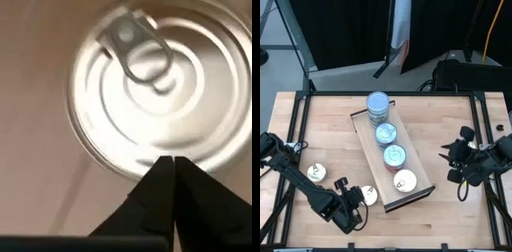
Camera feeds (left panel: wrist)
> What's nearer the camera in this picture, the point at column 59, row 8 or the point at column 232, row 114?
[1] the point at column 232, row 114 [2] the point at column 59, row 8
1
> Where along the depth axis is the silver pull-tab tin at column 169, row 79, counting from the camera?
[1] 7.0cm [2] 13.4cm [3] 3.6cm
2
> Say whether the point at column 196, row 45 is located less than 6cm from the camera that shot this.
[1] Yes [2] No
2
